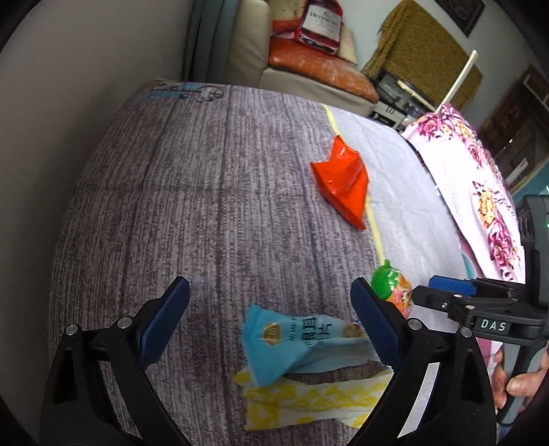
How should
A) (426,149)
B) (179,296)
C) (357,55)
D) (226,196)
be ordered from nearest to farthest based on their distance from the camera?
(179,296)
(226,196)
(426,149)
(357,55)

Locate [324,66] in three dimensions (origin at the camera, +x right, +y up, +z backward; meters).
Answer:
(0.275, 0.780, -0.804)

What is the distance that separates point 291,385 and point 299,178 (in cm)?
19.8

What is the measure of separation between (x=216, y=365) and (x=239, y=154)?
204mm

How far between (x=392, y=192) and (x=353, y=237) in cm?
12.5

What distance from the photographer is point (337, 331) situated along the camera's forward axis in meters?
0.136

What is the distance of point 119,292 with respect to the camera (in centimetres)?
12.5

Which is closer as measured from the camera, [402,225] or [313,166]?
[313,166]

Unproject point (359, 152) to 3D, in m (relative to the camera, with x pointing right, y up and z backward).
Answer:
(0.142, 0.110, -0.294)

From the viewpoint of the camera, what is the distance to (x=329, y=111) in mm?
332

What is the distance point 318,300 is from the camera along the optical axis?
0.168m

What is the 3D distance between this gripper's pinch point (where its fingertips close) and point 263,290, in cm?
3.5

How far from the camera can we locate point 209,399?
0.108 metres

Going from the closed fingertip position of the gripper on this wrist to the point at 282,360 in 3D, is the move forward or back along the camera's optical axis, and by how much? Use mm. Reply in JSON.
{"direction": "back", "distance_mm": 29}

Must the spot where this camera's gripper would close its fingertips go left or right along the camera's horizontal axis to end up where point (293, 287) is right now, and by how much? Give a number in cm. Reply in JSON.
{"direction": "right", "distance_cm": 2.1}

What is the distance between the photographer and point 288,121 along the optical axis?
0.896 feet

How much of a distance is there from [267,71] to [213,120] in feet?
2.567

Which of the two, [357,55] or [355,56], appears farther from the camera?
[357,55]

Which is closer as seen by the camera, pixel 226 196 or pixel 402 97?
pixel 226 196

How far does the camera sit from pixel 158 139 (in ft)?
0.663

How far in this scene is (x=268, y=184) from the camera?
0.691ft

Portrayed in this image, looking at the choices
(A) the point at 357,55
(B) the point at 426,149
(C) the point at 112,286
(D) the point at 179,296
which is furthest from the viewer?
(A) the point at 357,55

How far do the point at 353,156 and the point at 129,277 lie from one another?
0.245 meters

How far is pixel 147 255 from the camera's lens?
0.479 feet

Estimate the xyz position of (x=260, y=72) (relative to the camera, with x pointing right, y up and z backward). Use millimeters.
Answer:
(-36, 686, -782)

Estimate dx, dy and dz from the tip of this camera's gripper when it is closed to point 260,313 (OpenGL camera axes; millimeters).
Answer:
(-6, -31, -14)

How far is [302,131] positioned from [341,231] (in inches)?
6.01
